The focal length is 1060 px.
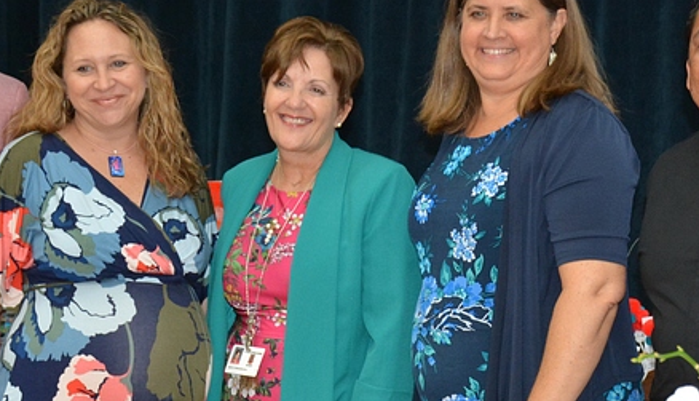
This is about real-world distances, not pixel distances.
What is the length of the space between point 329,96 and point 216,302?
20.4 inches

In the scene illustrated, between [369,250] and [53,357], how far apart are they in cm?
67

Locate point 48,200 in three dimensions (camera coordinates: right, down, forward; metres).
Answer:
(-0.61, 0.00, 2.14)

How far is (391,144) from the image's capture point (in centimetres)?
433

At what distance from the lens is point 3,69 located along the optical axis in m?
4.99

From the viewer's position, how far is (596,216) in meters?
1.78

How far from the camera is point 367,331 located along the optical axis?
222 centimetres

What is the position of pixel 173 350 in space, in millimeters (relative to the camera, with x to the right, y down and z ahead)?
(-359, 305, 2139)

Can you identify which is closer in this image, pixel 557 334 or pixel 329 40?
pixel 557 334

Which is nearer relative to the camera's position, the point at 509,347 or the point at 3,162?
the point at 509,347

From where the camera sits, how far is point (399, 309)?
217cm

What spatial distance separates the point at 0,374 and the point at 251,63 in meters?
2.63

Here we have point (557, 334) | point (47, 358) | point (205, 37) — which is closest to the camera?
point (557, 334)

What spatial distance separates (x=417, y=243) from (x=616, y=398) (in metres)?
0.49

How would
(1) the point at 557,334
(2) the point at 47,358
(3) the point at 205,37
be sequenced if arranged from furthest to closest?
(3) the point at 205,37, (2) the point at 47,358, (1) the point at 557,334

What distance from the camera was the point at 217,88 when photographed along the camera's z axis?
15.2 feet

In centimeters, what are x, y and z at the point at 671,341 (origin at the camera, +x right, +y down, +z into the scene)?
(57, 25, 188)

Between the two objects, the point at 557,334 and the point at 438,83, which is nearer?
the point at 557,334

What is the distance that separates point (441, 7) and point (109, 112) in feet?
7.30

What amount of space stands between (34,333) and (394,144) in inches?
94.7

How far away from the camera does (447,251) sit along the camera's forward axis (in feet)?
6.41

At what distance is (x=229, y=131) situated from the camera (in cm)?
458

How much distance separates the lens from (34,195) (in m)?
2.14
